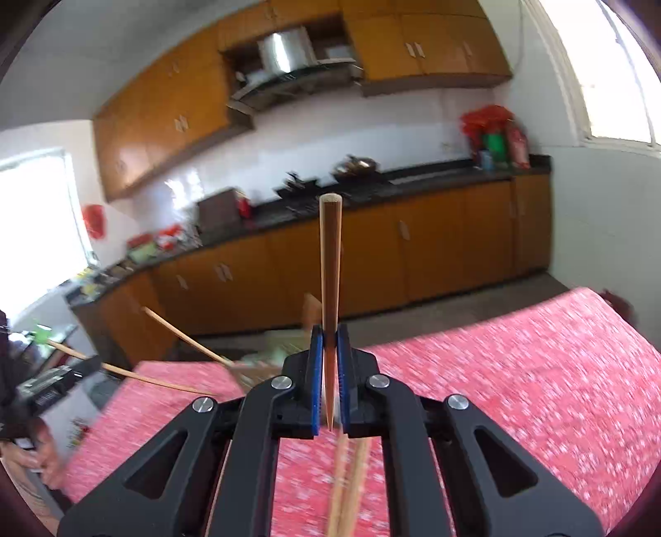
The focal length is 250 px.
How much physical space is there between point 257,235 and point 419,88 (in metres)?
1.592

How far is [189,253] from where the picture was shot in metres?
1.573

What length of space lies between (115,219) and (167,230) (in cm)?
63.3

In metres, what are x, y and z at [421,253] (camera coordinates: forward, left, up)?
(1.435, -0.539, 0.086)

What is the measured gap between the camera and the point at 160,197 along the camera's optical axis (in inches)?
80.63

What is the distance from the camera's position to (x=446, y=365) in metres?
0.372

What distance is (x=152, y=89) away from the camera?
1285mm

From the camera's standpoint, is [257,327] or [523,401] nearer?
[523,401]

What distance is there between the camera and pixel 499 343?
37.1 centimetres

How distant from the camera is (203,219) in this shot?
199.9 centimetres

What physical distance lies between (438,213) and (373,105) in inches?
39.29

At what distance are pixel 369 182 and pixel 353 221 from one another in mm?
361

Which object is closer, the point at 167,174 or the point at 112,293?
the point at 112,293

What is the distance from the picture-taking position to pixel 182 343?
1.918 metres

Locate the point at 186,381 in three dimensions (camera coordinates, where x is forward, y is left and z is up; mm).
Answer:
(473, 327, -258)

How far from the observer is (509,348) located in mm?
349

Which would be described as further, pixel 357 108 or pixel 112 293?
pixel 357 108

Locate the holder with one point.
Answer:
(269,355)
